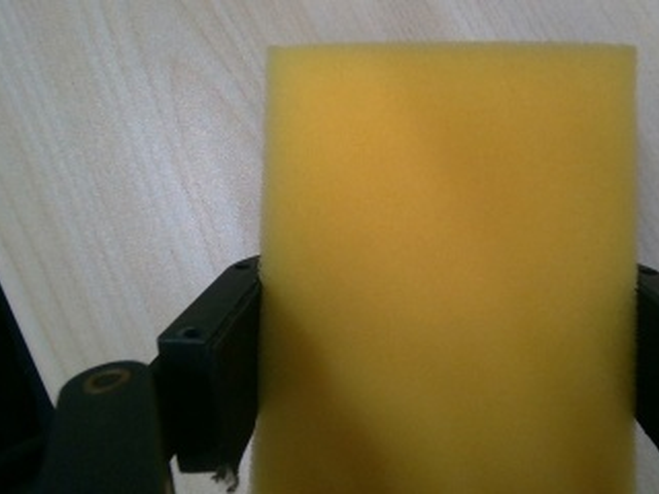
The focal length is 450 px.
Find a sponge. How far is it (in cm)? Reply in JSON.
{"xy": [452, 225], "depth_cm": 7.5}
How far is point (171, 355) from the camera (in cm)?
6.4
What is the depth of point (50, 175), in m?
0.122
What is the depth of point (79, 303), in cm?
11.9
